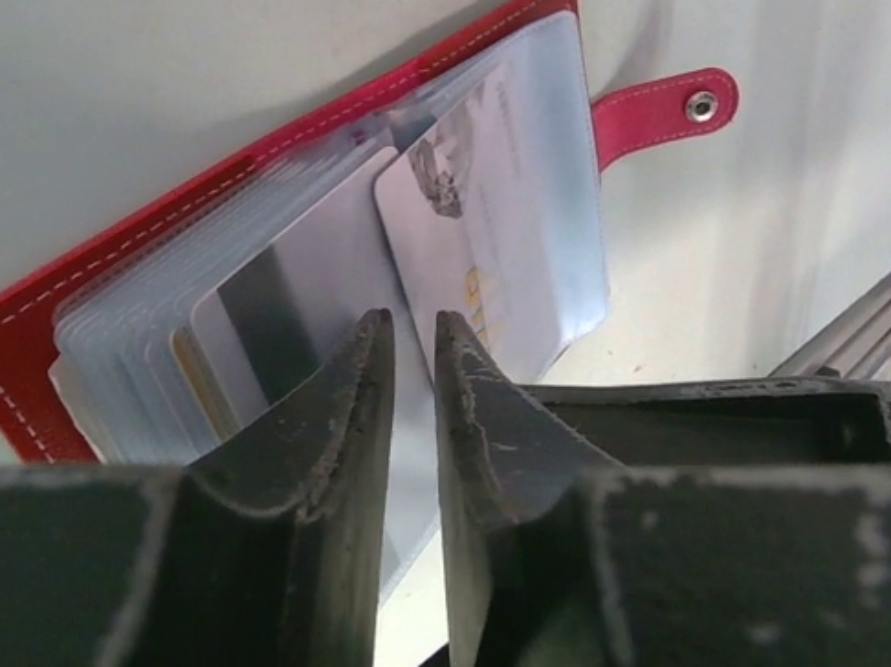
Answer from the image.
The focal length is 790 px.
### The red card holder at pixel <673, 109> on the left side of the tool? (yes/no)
No

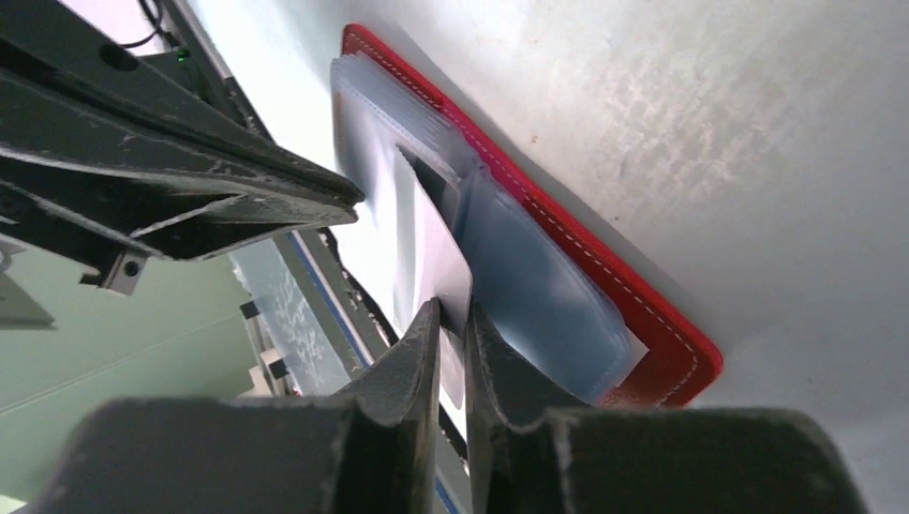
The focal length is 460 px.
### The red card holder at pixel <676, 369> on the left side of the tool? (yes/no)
No

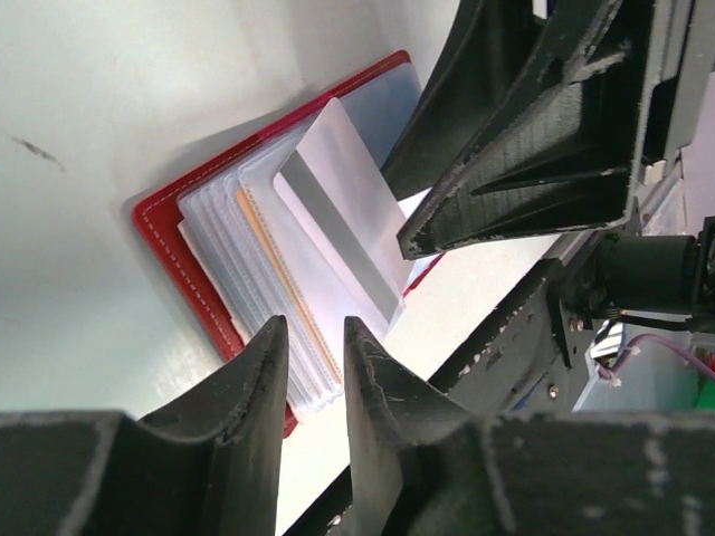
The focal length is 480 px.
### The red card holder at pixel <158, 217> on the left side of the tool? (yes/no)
Yes

